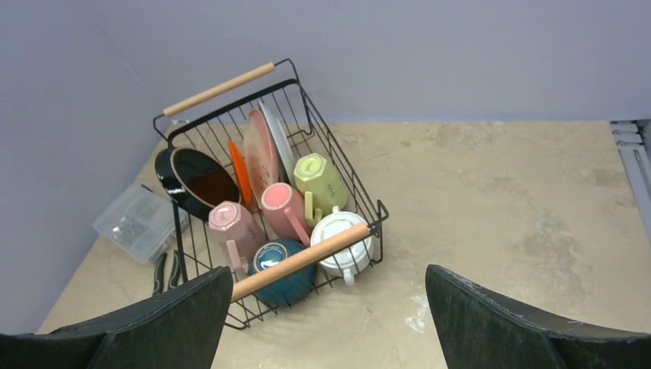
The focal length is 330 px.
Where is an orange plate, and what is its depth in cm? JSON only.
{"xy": [238, 161], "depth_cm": 66.5}
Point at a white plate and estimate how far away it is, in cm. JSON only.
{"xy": [274, 124], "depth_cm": 61.9}
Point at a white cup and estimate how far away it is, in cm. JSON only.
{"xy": [346, 263], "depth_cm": 54.4}
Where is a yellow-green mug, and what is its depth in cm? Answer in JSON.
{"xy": [319, 182], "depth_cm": 58.4}
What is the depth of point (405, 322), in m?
0.54
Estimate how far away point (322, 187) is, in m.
0.59
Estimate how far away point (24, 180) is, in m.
0.67
